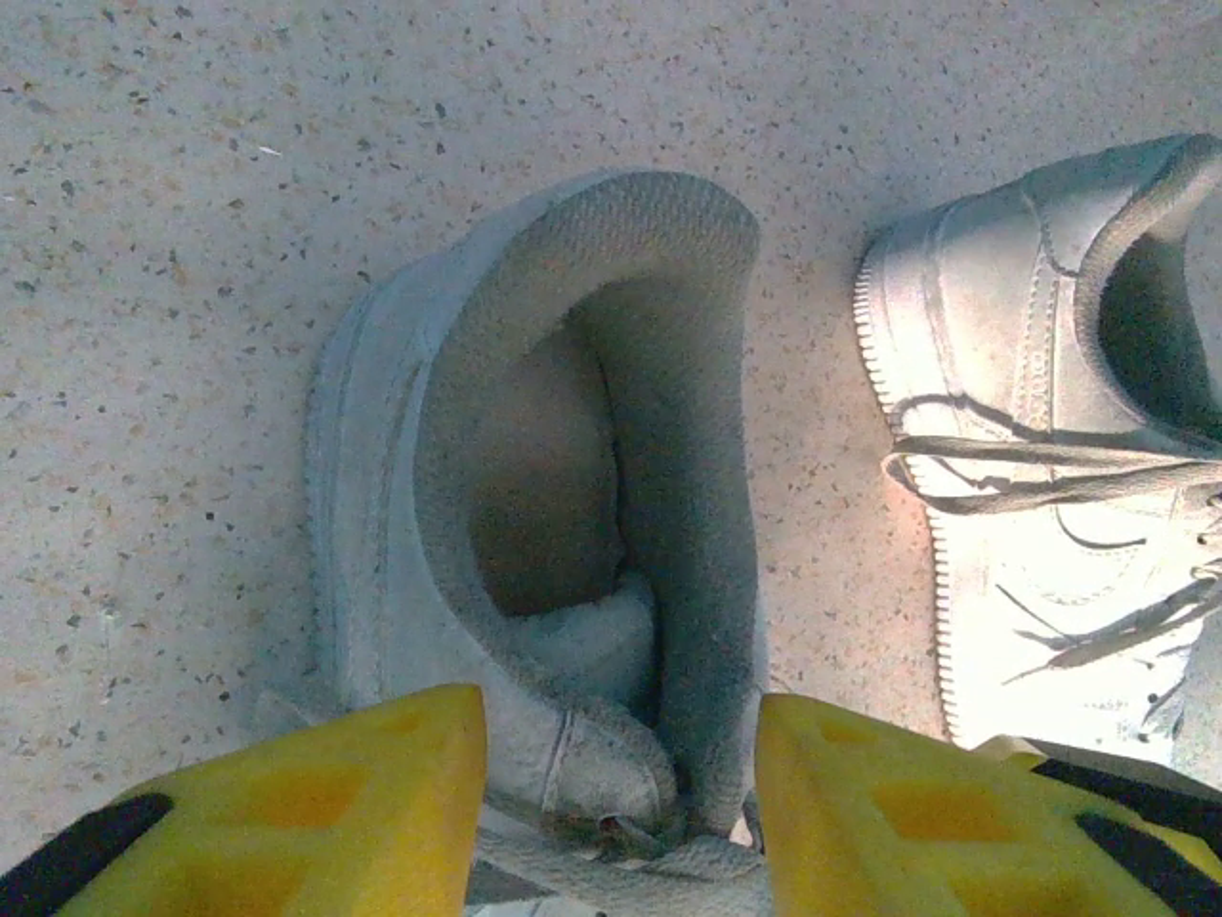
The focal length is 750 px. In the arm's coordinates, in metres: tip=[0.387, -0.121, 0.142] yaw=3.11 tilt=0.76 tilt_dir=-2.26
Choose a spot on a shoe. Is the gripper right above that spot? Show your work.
Shoe: pixel (1033, 348)
Spot straight below the gripper: (518, 682)
Error right in the picture ≈ 0.177 m
Error up in the picture ≈ 0.084 m
Picture right, in the arm's axes = (cos(yaw), sin(yaw)) = (cos(3.11), sin(3.11)) = (-1.000, 0.032)
Picture up, in the arm's axes = (-sin(yaw), cos(yaw)) = (-0.032, -1.000)
Move = error right × picture right + error up × picture up = 0.177 × (-1.000, 0.032) + 0.084 × (-0.032, -1.000) = (-0.180, -0.078) m
Target = tip + move = (0.387, -0.121) + (-0.180, -0.078) = (0.207, -0.199) m
Distance to move = √((-0.180)² + (-0.078)²) = 0.196 m
Lined up (within 0.02 m)? 0.196 ≥ 0.02, so no
